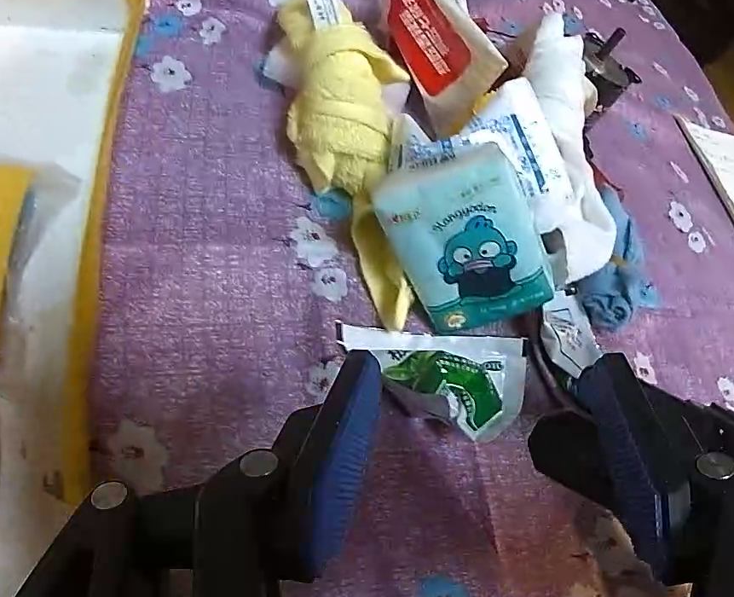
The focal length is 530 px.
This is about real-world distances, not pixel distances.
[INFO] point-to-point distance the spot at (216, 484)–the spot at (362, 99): 179 mm
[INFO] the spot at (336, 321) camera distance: 216 mm
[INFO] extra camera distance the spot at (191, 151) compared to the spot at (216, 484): 149 mm
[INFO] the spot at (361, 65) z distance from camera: 218 mm
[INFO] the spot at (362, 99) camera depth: 216 mm
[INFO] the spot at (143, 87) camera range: 236 mm
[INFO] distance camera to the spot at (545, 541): 191 mm
